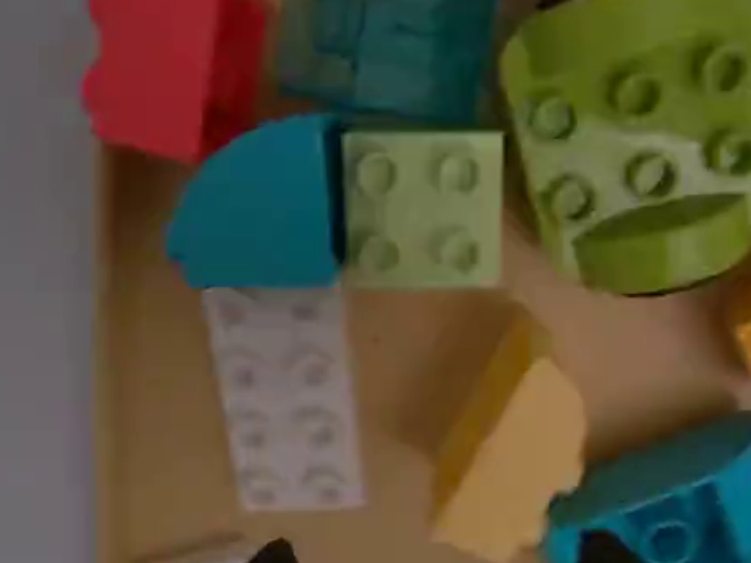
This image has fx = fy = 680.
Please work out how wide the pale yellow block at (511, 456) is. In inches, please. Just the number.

1.2

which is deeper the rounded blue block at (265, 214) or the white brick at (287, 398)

white brick

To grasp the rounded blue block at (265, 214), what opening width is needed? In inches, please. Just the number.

1.2

